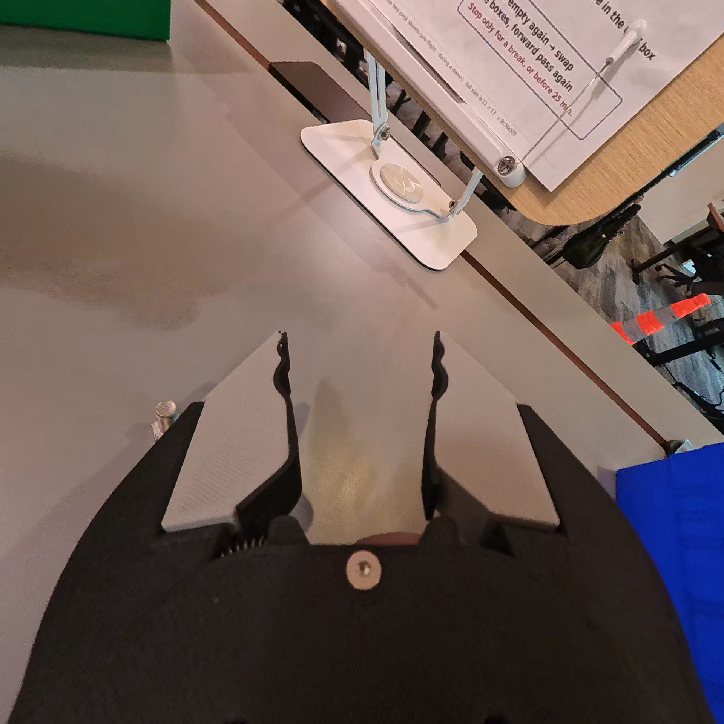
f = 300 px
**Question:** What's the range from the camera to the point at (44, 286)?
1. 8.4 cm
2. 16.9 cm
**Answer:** 2

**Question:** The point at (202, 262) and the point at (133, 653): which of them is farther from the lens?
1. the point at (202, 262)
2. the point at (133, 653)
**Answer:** 1

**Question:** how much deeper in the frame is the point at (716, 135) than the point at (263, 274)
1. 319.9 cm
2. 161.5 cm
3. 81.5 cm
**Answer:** 3

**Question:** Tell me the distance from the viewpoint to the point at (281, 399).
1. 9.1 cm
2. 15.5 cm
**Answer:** 1

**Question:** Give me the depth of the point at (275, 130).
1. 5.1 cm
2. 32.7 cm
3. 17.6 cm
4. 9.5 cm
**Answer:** 2

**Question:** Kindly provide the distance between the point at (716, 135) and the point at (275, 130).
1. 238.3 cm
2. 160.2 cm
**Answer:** 2

